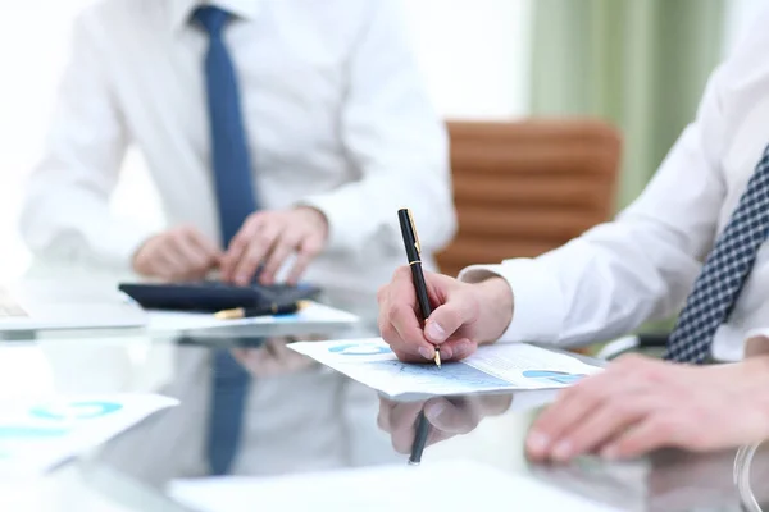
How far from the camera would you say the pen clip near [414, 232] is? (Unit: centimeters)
~134.3 cm
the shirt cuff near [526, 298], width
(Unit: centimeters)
~9.0 cm
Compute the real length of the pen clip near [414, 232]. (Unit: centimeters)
~4.2 cm
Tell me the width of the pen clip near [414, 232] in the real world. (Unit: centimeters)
~0.3 cm
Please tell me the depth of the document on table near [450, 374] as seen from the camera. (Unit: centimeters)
~125.4 cm
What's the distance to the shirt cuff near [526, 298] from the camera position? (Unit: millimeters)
~1462 mm
